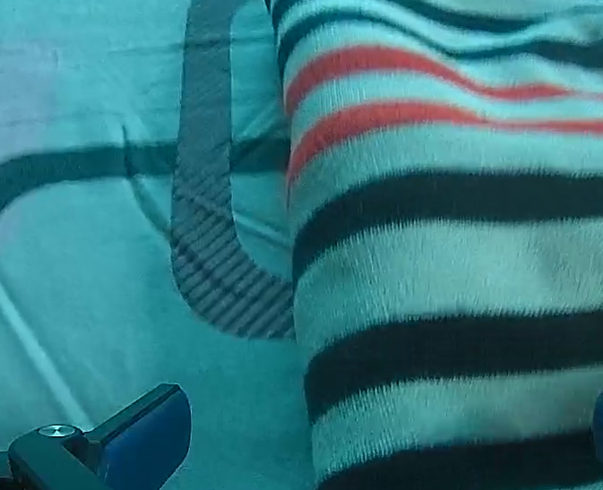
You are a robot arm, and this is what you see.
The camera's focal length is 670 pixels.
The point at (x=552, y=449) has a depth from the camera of 15cm.
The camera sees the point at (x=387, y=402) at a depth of 16cm.
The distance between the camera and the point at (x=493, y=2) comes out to 31cm.
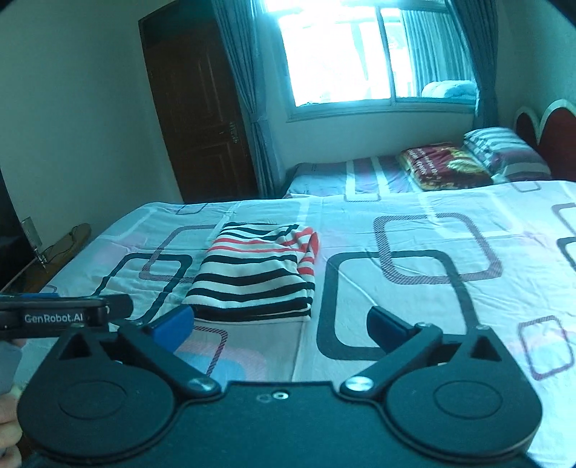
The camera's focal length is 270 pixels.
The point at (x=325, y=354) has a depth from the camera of 35cm.
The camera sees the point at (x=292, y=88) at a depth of 193cm.
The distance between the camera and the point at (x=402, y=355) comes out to 7cm.
